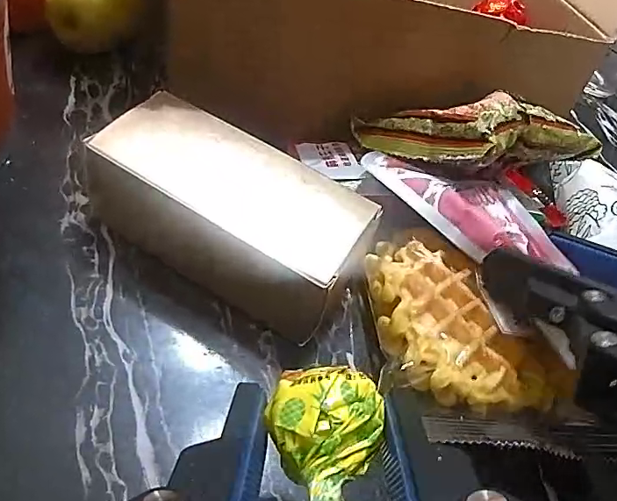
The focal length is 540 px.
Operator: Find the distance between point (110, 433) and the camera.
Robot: Point (110, 433) appears at a camera distance of 15.1 centimeters.
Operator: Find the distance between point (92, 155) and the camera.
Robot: Point (92, 155) appears at a camera distance of 17.4 centimeters.
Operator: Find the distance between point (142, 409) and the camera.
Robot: Point (142, 409) appears at a camera distance of 15.9 centimeters.
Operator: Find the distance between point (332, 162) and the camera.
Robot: Point (332, 162) appears at a camera distance of 24.1 centimeters.
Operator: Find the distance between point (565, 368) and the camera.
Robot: Point (565, 368) appears at a camera distance of 16.4 centimeters.
